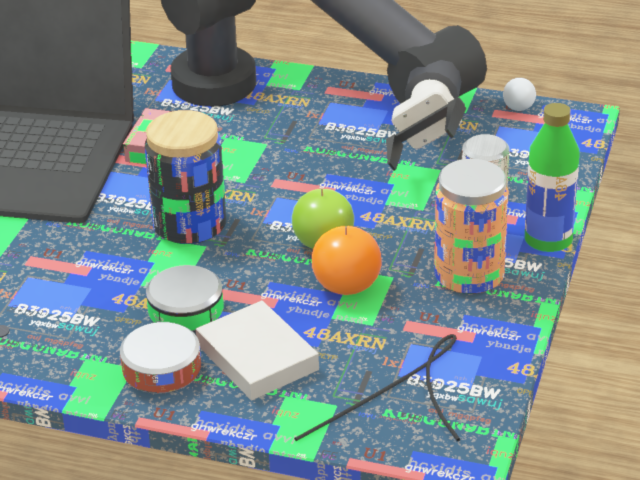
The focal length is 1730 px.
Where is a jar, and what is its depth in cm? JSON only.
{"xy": [185, 177], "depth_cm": 198.4}
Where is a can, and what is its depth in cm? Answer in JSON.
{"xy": [160, 358], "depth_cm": 182.5}
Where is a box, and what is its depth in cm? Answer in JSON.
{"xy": [257, 350], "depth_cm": 184.9}
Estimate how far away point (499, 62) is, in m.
3.85
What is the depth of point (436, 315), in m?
1.93
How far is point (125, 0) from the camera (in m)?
2.18
